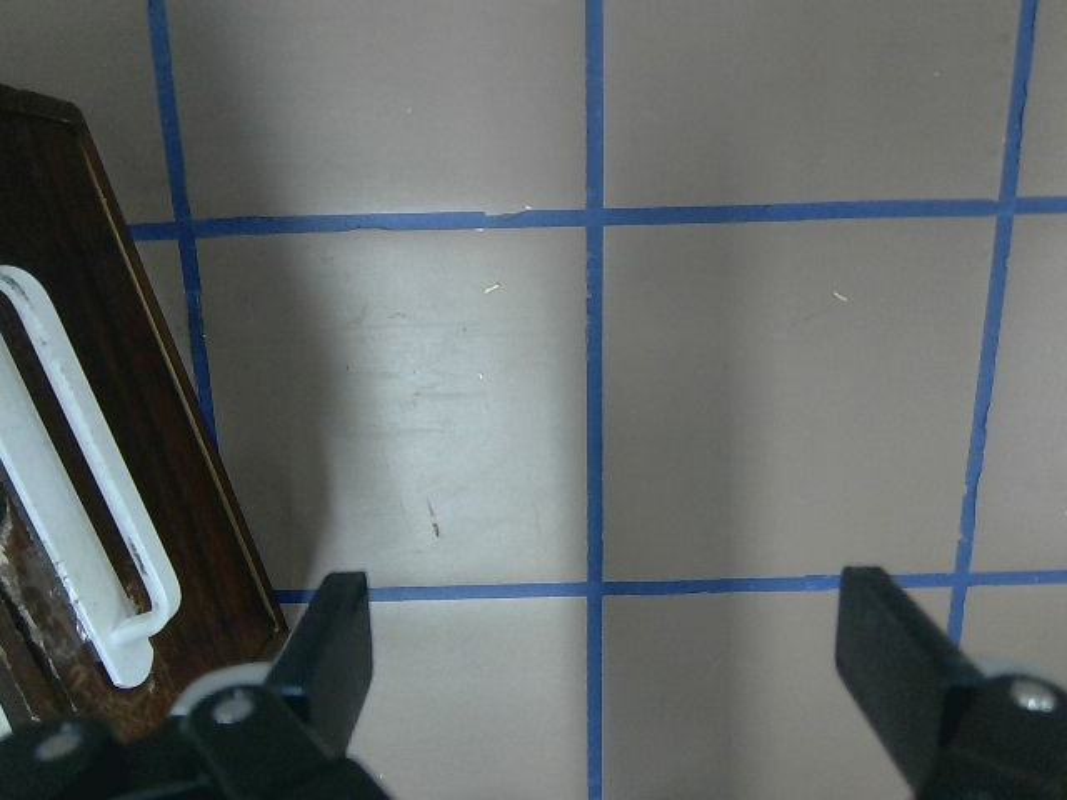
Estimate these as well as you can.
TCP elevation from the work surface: 312mm
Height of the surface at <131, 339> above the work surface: 41mm
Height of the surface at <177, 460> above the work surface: 46mm
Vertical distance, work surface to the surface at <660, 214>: 0mm
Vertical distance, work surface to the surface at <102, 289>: 48mm
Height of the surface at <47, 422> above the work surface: 134mm
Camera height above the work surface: 457mm
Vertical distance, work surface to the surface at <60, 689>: 192mm
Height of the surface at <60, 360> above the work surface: 159mm
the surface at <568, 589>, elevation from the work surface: 0mm
